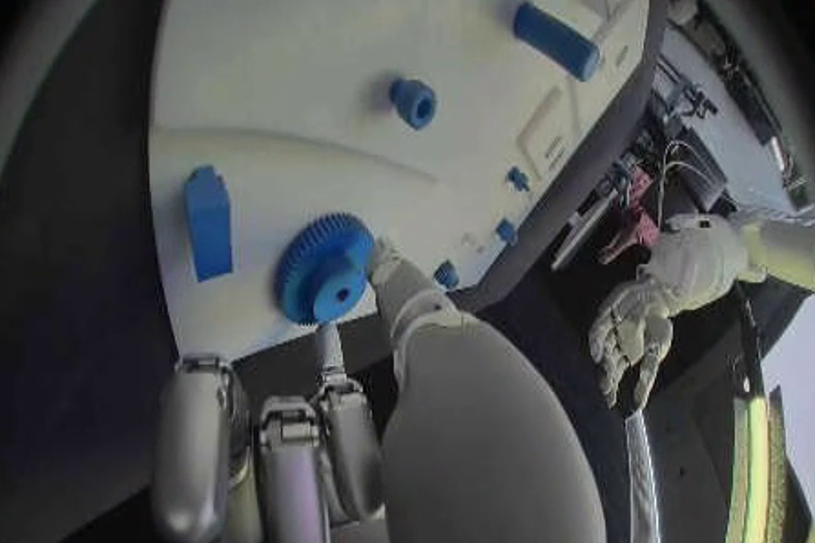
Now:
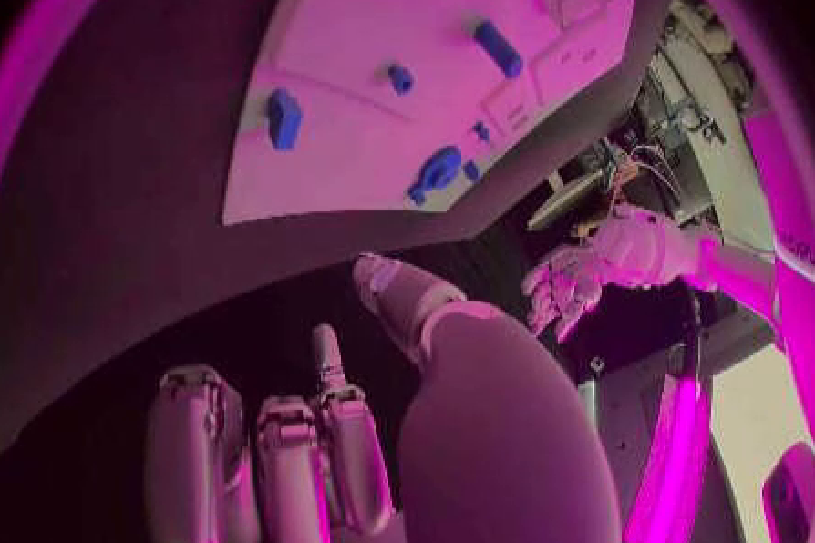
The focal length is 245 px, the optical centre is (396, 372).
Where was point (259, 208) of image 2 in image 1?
[232, 348]
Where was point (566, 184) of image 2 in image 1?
[583, 215]
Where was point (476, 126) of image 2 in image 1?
[510, 174]
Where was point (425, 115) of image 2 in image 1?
[451, 168]
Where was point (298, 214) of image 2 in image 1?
[293, 339]
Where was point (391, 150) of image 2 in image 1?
[409, 228]
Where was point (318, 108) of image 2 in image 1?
[277, 185]
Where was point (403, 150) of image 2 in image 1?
[426, 224]
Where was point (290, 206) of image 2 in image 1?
[278, 335]
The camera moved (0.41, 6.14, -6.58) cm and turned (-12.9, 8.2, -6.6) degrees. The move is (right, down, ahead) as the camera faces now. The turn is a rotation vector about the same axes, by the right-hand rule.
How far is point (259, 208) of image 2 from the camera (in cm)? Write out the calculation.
Same point in image 1: (232, 348)
Lens distortion: too large to triangulate
Depth by eye ≈ 17.2 cm
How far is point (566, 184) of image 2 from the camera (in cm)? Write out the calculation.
Same point in image 1: (583, 215)
Lens distortion: too large to triangulate
Depth by eye ≈ 118.1 cm
